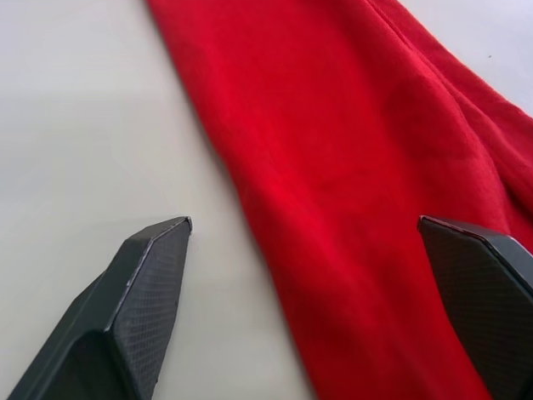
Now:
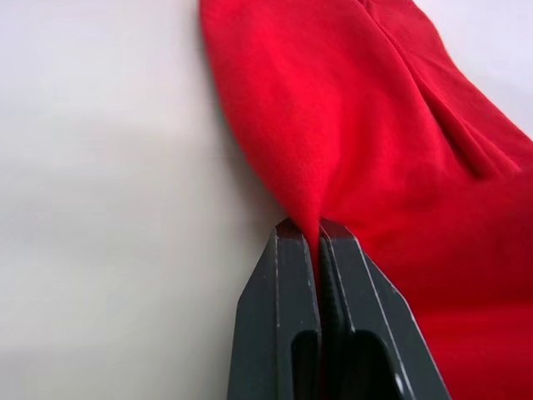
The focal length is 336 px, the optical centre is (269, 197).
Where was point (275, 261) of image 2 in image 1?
on the gripper
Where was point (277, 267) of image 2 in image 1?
on the gripper
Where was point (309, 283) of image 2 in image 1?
on the gripper
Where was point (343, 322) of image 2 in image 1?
on the gripper
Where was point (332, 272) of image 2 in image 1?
on the gripper
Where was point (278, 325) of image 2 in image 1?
on the gripper
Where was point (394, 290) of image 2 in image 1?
on the gripper
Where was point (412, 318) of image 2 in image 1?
on the gripper
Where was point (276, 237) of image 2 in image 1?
on the gripper
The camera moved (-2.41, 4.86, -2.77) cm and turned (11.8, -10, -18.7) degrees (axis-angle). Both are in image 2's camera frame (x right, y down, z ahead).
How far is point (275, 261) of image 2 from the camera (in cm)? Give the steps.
In image 1: it moves with the camera, so can't triangulate
Estimated depth ≈ 6.7 cm
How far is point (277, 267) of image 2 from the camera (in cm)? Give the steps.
In image 1: it moves with the camera, so can't triangulate
Estimated depth ≈ 6.6 cm
